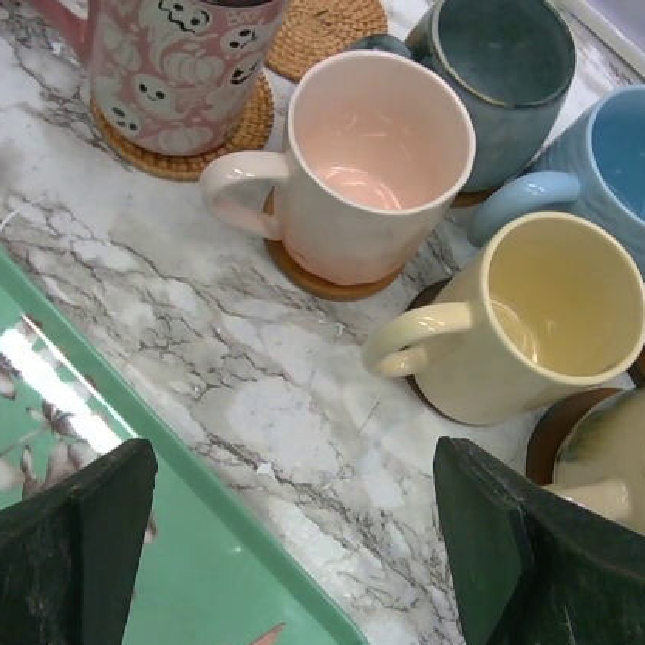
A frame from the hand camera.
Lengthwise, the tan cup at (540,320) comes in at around 0.120 metres.
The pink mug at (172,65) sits 0.284 metres from the camera.
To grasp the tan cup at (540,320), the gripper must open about 0.070 metres.
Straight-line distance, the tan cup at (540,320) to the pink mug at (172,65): 0.228 metres.
